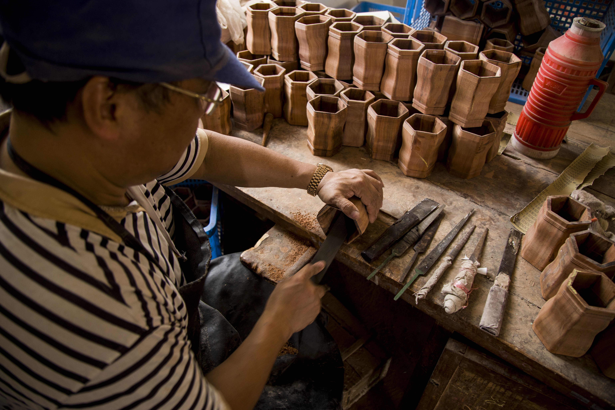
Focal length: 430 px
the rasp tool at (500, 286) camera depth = 70 cm
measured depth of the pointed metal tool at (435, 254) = 75 cm
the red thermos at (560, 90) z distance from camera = 90 cm
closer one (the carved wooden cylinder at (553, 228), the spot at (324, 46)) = the carved wooden cylinder at (553, 228)
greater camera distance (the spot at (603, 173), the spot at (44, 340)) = the spot at (603, 173)
